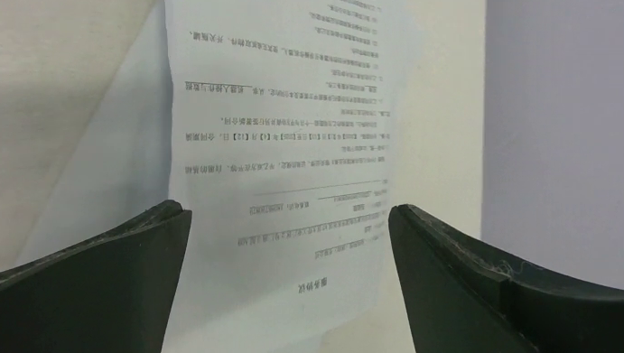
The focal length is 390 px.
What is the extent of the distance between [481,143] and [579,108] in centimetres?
10.4

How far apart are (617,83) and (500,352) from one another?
0.45m

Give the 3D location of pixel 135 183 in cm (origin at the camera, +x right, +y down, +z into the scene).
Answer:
(-9.2, 0.4, 19.9)

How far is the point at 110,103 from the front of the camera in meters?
0.18

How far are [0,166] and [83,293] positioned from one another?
4.86 inches

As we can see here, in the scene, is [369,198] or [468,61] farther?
[468,61]

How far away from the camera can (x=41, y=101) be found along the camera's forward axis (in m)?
0.17

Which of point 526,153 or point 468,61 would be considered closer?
point 468,61

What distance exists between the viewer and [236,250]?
9.71 inches

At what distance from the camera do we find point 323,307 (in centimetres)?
30.9

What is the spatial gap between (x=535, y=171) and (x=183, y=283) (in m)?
0.43

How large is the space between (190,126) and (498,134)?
0.41 m

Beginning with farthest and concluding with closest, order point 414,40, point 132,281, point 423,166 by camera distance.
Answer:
1. point 423,166
2. point 414,40
3. point 132,281

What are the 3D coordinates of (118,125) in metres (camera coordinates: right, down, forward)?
(-0.096, -0.025, 0.190)

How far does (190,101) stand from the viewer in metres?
0.21

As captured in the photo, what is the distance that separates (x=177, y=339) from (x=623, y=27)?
483mm

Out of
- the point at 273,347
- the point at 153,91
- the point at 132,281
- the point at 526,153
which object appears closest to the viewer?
the point at 132,281

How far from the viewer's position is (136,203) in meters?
0.20

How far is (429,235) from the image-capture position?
0.358 feet

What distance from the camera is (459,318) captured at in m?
0.09

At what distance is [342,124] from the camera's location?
0.972 feet

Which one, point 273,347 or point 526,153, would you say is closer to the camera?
point 273,347

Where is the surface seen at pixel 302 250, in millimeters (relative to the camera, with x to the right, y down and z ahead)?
(-7, 53, 286)
